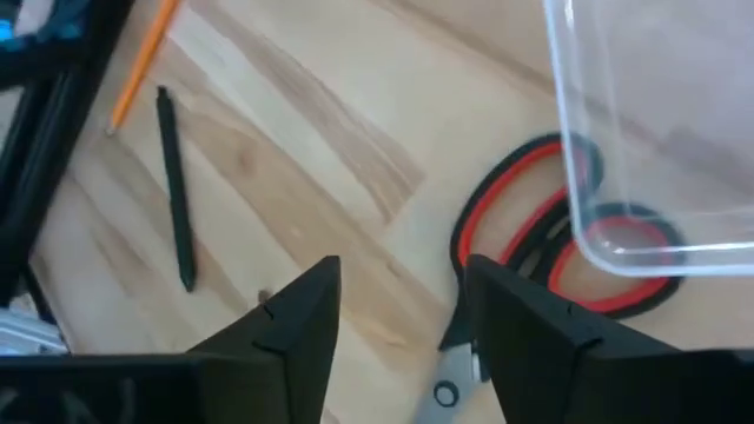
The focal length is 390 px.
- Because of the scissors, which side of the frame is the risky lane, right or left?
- Right
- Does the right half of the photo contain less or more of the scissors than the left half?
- More
